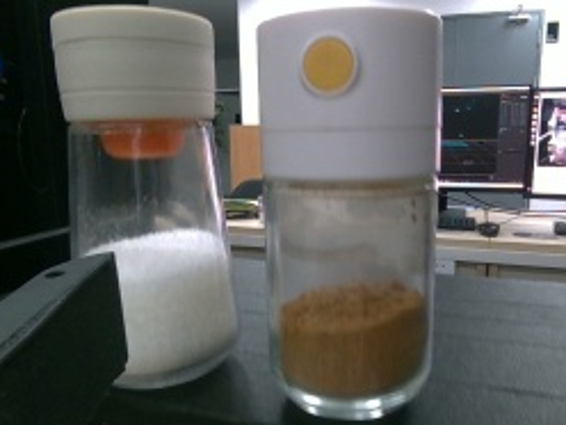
**How far off is the brown-powder jar @ (352,206) from the white-powder jar @ (144,193)? (Unit: centimetres)**
8.5 cm

**The brown-powder jar @ (352,206) — depth? (Unit: centimetres)**
15.6 cm

**Which is the far one, the spot at pixel (523,220) or the white-powder jar @ (144,193)?**
the spot at pixel (523,220)

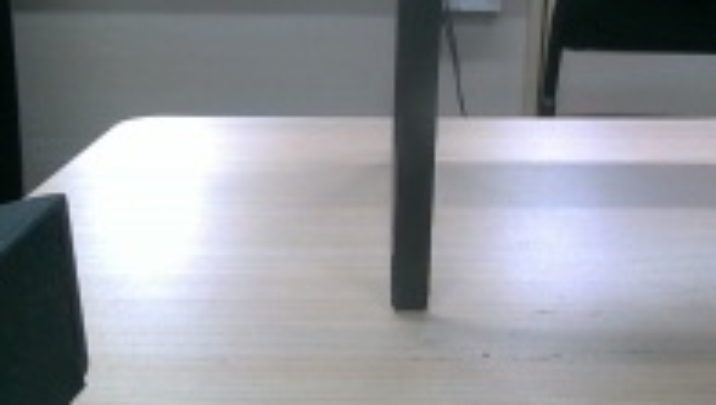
**How far off is the spot at pixel (118,34) from the spot at pixel (403,67)? (Unit: centimetres)**
140.7 cm

**The spot at pixel (34,38) — depth? (Unit: centimetres)**
151.6 cm

**Which is the far one, the spot at pixel (648,388) or the spot at pixel (118,34)?**
the spot at pixel (118,34)

